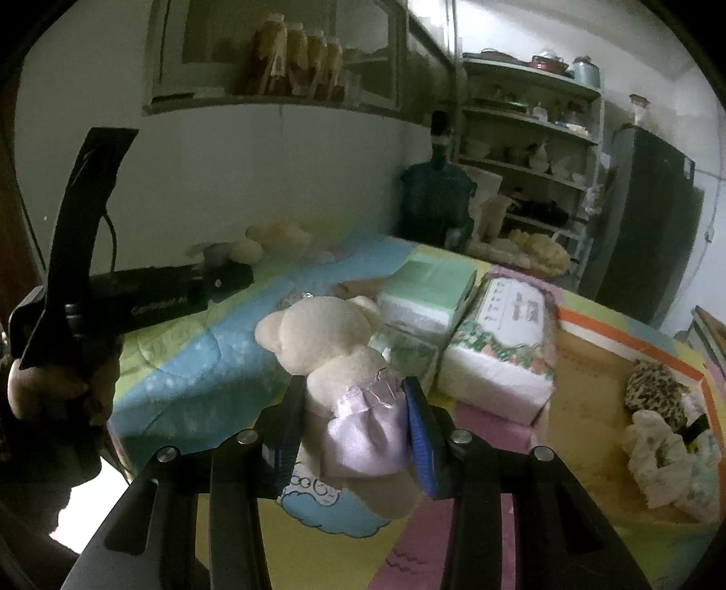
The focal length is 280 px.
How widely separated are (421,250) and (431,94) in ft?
5.004

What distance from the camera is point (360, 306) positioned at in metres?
0.136

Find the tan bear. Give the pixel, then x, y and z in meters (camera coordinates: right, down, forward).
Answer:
(272, 238), at (-0.064, -0.053, 0.200)

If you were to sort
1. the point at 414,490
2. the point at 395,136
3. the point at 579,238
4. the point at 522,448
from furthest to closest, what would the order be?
the point at 579,238, the point at 395,136, the point at 522,448, the point at 414,490

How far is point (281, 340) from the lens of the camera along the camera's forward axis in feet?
0.373

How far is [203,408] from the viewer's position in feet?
0.637

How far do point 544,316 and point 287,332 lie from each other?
8.16 inches

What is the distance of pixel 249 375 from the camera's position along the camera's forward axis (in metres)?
0.227

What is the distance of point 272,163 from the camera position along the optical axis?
1.426 ft

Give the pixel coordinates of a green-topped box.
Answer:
(427, 291)

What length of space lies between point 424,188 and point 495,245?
46.7 centimetres

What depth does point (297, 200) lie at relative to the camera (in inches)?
20.89

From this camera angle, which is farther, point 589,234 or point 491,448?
point 589,234

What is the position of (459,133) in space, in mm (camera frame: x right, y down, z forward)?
(677, -1168, 1501)

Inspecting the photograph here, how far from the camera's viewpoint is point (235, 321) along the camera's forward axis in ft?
0.951

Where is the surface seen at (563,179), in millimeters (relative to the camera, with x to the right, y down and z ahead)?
(1337, -844, 1298)

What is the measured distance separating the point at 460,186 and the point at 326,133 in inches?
21.35

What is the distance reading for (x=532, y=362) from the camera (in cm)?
15.7

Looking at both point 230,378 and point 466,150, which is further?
point 466,150

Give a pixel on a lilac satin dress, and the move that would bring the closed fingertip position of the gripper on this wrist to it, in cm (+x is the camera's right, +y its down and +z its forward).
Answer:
[367,441], offset (0.2, 0.8, -4.1)

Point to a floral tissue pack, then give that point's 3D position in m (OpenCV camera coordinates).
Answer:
(504,350), at (0.098, 0.027, 0.168)
